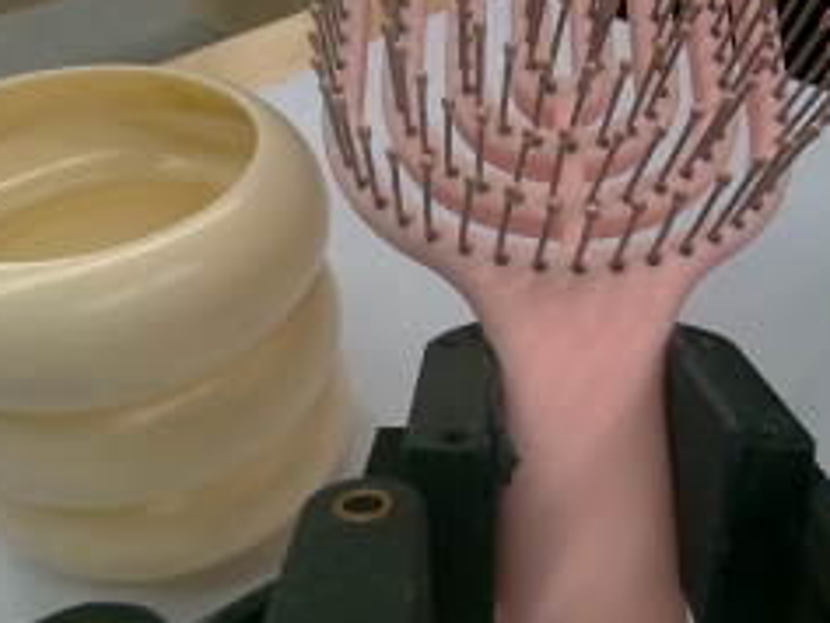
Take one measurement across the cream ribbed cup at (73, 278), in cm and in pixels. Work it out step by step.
True size ≈ 12.3 cm
Opposite edges: (49, 75), (108, 576)
Size in pixels = √((108 − 49)² + (576 − 75)²) = 504 px
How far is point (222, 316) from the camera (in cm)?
15.1
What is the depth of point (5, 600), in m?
0.20
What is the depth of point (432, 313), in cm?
28.0
